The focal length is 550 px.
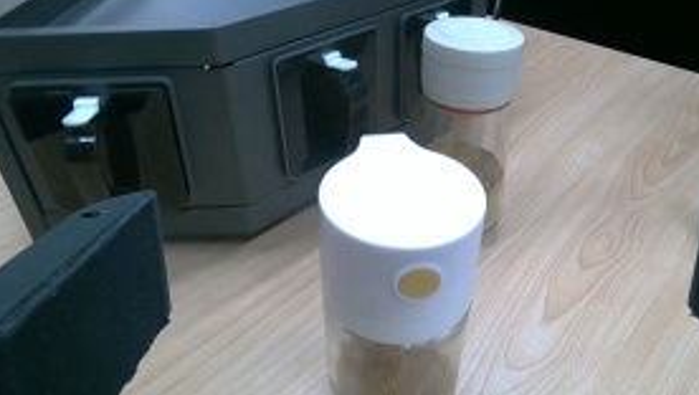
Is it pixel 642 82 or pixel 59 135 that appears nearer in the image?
pixel 59 135

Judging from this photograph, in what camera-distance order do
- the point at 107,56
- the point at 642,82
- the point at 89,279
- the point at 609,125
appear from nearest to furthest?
the point at 89,279 → the point at 107,56 → the point at 609,125 → the point at 642,82

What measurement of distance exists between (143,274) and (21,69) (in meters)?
0.27

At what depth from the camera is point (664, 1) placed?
0.86m

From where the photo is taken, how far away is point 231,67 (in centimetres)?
30.0

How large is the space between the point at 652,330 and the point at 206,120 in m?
0.28

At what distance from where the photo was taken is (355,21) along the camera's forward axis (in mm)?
350

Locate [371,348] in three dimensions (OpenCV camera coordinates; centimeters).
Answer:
(0.9, 5.9, 21.7)

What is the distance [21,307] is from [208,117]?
0.26m

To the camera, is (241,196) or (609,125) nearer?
(241,196)

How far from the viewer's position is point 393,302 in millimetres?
202

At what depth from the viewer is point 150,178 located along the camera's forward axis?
1.084ft

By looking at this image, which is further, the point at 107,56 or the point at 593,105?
the point at 593,105

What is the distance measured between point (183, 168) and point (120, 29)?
85 mm

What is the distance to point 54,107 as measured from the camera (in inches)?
12.00

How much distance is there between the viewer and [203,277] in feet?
1.14

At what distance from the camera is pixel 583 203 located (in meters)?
0.41

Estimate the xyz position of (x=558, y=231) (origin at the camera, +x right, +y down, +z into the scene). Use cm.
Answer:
(14.8, 2.4, 38.4)

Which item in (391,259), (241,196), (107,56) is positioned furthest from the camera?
(241,196)

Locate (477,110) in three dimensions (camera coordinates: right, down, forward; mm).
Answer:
(74, -50, 312)

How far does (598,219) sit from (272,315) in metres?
0.24

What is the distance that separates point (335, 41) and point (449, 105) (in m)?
0.09

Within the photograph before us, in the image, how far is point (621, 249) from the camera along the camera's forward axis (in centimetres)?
36.9
